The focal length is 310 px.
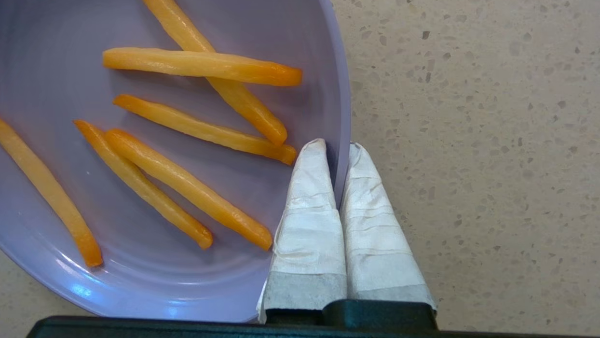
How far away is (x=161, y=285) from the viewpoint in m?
0.18

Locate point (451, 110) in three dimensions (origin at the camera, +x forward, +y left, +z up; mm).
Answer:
(148, -73, 28)

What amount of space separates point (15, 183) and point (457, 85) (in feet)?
0.82

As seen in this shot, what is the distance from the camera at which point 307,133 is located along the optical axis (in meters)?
0.14

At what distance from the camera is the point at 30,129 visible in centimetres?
17.6

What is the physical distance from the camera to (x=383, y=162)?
158mm

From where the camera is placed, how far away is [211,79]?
147 millimetres

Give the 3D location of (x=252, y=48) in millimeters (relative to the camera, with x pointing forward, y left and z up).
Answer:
(145, 22, 57)

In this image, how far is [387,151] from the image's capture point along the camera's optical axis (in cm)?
15.7

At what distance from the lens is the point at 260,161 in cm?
16.0

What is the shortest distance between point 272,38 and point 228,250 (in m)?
0.12

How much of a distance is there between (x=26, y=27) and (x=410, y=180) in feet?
0.71

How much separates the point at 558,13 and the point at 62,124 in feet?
0.85

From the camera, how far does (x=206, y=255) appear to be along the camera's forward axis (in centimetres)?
18.0

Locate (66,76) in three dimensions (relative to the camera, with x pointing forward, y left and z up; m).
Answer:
(0.168, 0.127, 0.050)

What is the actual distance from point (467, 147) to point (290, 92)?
9.0 centimetres

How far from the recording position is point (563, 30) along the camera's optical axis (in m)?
0.14

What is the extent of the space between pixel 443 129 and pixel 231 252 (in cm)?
13.2
